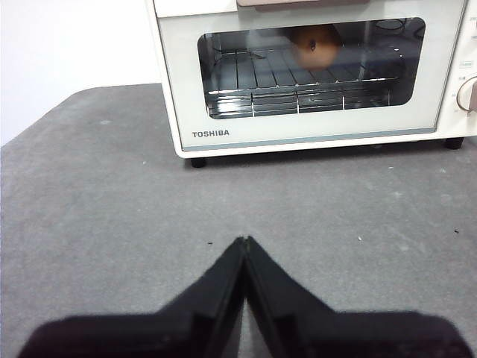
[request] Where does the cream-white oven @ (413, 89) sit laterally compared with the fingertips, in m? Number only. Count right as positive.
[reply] +0.180
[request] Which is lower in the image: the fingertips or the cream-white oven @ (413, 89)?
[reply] the fingertips
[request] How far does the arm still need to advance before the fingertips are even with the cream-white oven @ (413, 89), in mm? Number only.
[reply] 271
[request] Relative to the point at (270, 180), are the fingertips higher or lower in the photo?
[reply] lower
